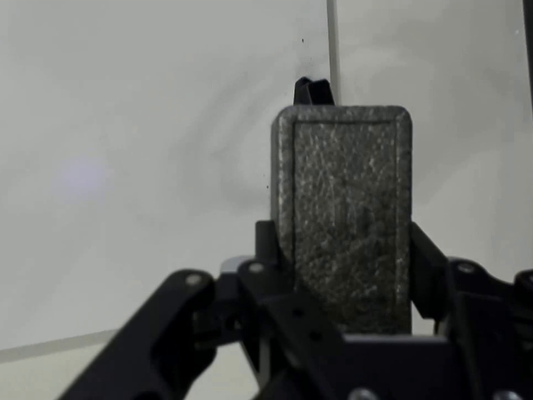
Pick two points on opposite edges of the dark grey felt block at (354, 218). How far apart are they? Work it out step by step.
Real size ≈ 4.9 cm
Opposite edges: (273, 218), (410, 219)
Apparent size = √((410 − 273)² + (219 − 218)²) = 137 px
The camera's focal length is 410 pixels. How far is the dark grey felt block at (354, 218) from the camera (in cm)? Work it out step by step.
Depth = focal length × real size / apparent size = 410 × 4.9 / 137 = 14.7 cm
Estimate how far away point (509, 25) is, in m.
0.875
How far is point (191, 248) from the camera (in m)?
0.295
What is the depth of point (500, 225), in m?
0.745
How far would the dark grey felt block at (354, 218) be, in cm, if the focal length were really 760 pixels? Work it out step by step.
Depth = focal length × real size / apparent size = 760 × 4.9 / 137 = 27.2 cm
